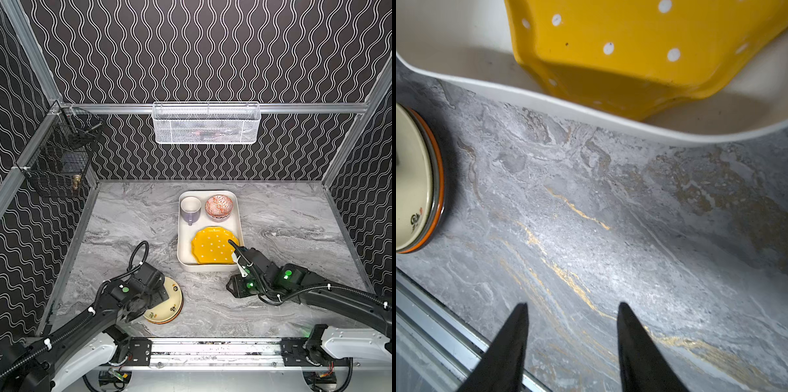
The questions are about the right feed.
How far to go forward till I'm level with the yellow dotted plate at (607, 41) (m)? No need to be exact.
0.12 meters
how far left-right is the yellow dotted plate at (607, 41) relative to the hand
[m] No need to be exact.
0.03 meters to the right
